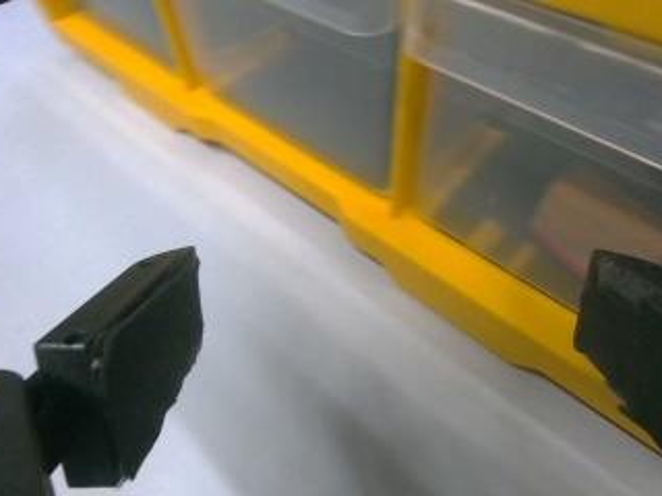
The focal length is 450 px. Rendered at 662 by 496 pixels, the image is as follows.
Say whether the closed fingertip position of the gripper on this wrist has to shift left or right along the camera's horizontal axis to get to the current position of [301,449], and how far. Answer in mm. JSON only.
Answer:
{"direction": "left", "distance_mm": 21}

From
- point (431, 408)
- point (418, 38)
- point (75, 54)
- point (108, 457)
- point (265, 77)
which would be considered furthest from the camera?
point (75, 54)

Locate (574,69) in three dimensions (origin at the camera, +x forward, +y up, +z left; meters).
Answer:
(0.080, 0.032, -0.044)

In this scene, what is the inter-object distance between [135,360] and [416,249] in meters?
0.101

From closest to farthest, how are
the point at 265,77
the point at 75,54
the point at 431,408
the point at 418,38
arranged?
1. the point at 418,38
2. the point at 431,408
3. the point at 265,77
4. the point at 75,54

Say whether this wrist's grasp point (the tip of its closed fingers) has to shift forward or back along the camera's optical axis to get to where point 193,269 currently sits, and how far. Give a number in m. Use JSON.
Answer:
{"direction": "back", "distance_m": 0.023}

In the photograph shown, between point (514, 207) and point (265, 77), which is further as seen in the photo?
point (265, 77)

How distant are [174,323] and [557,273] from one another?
0.334 feet

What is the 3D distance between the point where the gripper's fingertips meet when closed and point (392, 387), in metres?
0.054

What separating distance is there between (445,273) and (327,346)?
48 mm

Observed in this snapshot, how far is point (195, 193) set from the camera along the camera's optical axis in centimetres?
20.7

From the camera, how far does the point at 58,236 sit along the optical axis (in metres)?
0.196

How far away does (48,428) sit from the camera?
0.209ft

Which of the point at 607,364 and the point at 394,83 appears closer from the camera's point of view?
the point at 607,364

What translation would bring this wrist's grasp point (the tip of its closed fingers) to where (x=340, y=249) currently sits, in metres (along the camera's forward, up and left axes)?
(0.070, 0.006, 0.008)

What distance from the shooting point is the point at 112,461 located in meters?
0.066

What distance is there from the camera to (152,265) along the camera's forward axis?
0.084 metres

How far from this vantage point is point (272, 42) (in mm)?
148

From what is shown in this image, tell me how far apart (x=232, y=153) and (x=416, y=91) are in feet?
0.412

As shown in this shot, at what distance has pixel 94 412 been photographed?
0.063 meters

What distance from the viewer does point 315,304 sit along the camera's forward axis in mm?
168

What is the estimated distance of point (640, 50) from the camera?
0.237ft

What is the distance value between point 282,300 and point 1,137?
18.8 cm

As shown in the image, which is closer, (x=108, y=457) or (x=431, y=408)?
(x=108, y=457)

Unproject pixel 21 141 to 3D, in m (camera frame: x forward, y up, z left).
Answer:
(0.237, 0.056, 0.161)

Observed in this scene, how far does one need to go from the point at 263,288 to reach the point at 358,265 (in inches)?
1.49

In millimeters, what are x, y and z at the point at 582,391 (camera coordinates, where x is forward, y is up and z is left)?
(128, -42, -73)
